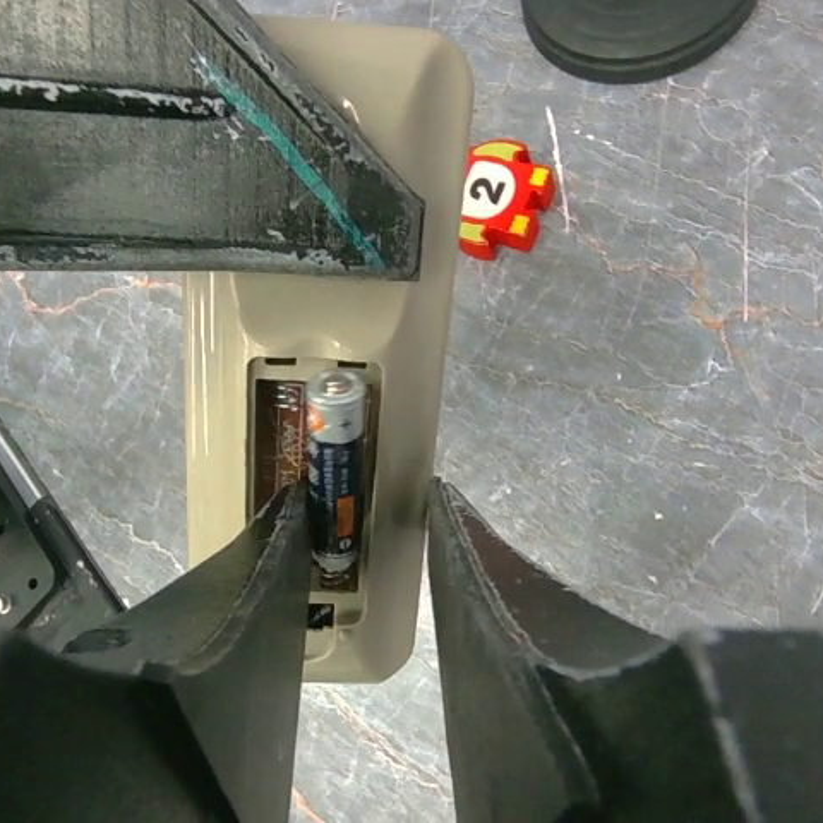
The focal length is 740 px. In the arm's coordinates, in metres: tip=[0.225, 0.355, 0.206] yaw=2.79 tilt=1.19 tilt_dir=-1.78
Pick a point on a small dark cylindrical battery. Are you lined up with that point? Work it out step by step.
Small dark cylindrical battery: at (335, 393)
Spot straight below the gripper: (368, 498)
Offset right in the picture ≈ 0.002 m
Offset up in the picture ≈ 0.015 m
Picture right, in the arm's axes = (cos(yaw), sin(yaw)) = (cos(2.79), sin(2.79)) = (-0.939, 0.344)
Picture up, in the arm's axes = (-sin(yaw), cos(yaw)) = (-0.344, -0.939)
Move = offset right × picture right + offset up × picture up = 0.002 × (-0.939, 0.344) + 0.015 × (-0.344, -0.939) = (-0.007, -0.013) m
New position = tip + move = (0.225, 0.355) + (-0.007, -0.013) = (0.218, 0.342) m
Length of the move = √((-0.007)² + (-0.013)²) = 0.015 m
Lined up (within 0.02 m)? 0.015 < 0.02, so yes
